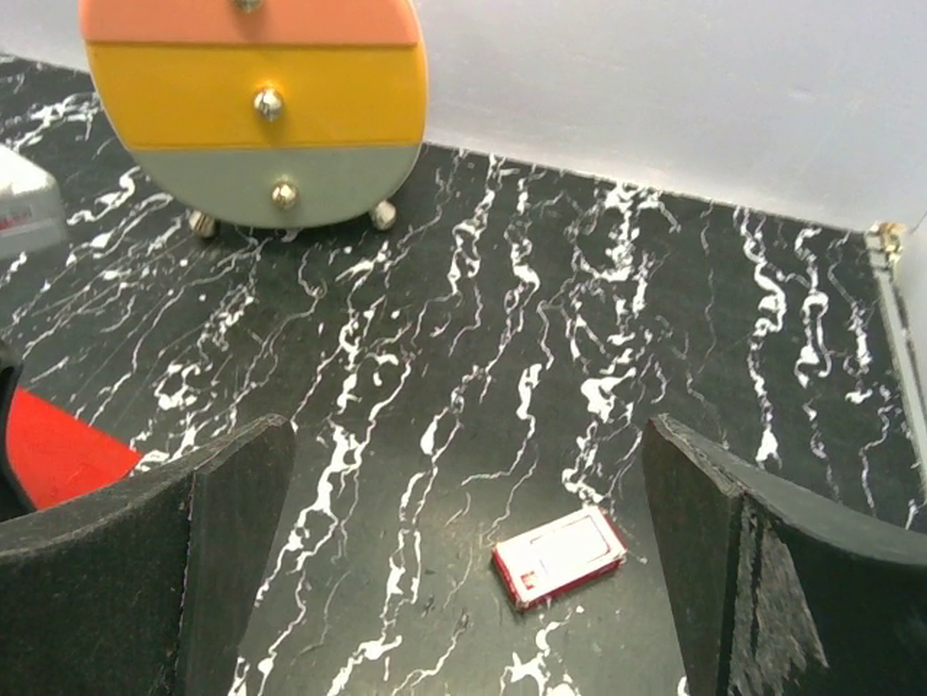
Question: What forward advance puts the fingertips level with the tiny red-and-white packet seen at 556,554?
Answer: About 6.3 cm, forward only.

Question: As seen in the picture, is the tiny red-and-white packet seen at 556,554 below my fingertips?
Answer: Yes.

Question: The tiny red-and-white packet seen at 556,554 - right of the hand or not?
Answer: Yes

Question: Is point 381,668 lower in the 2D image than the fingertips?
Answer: Yes.

